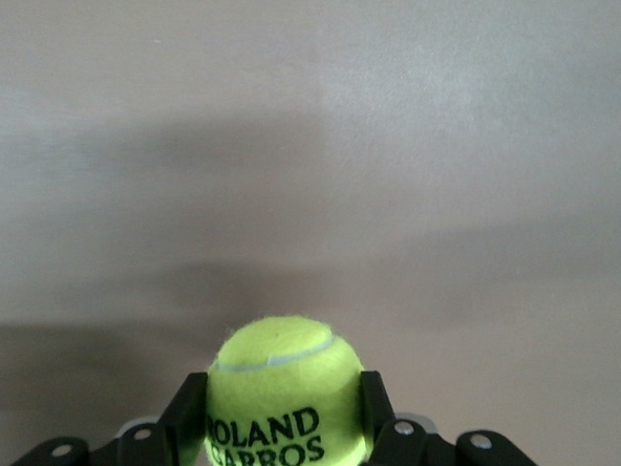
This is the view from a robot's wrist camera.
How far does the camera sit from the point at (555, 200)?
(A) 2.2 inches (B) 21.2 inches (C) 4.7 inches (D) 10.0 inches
D
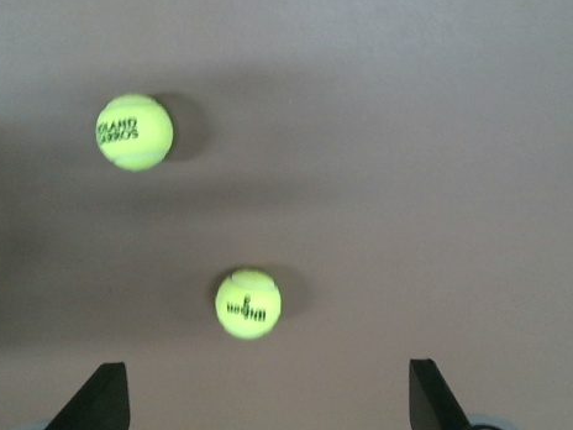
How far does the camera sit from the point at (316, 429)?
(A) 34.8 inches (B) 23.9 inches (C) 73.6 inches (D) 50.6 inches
B
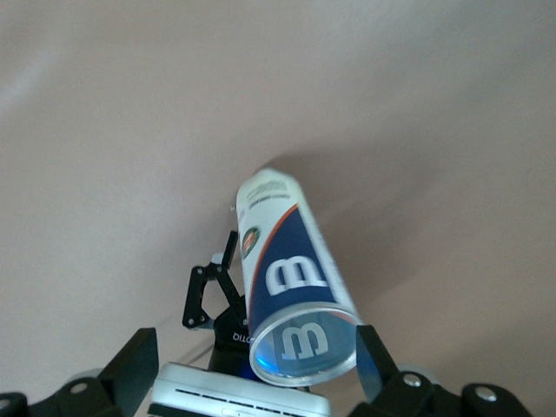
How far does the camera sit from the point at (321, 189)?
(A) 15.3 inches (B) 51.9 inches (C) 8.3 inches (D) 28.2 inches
A
